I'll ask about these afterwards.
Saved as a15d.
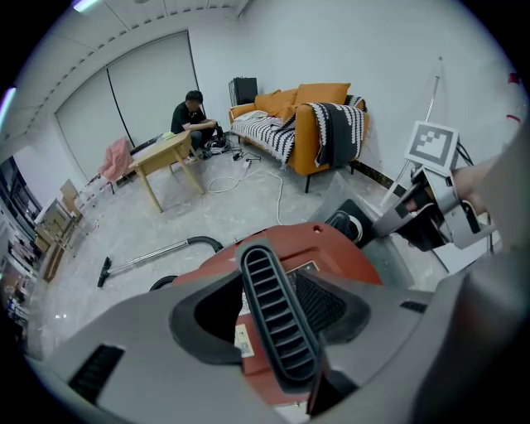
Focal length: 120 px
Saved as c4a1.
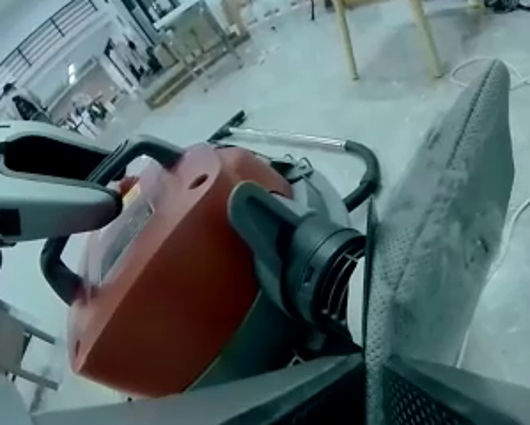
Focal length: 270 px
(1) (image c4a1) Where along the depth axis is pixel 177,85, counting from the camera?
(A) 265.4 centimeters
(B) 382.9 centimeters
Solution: B
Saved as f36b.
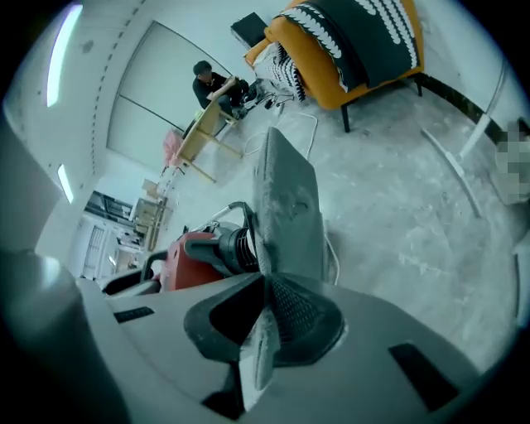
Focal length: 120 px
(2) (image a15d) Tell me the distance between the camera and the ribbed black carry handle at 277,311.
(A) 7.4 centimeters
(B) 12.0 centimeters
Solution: A
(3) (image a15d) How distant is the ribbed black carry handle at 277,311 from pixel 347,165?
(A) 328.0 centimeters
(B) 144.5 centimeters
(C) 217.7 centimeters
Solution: B
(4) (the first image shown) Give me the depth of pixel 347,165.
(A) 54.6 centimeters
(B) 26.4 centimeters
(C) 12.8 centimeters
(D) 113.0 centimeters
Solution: D
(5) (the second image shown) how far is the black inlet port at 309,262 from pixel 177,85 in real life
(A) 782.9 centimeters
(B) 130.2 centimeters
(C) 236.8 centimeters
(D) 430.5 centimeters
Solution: D
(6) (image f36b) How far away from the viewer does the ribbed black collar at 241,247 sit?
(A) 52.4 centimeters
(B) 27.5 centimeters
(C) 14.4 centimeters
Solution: C
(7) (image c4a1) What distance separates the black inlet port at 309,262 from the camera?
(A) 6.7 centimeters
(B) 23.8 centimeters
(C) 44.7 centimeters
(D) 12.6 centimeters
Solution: D
